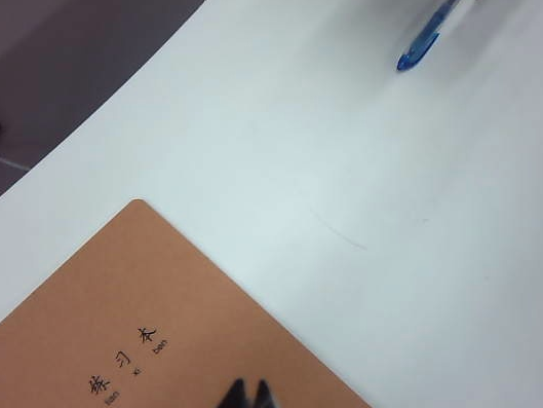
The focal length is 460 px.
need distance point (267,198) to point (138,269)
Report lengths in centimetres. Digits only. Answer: 10.7
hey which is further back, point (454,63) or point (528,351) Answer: point (454,63)
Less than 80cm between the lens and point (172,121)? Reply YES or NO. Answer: YES.
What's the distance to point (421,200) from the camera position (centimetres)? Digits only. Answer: 35.5
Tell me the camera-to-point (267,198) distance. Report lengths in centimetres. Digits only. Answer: 35.8
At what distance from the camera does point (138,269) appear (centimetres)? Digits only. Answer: 33.8
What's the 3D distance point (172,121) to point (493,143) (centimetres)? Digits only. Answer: 25.8
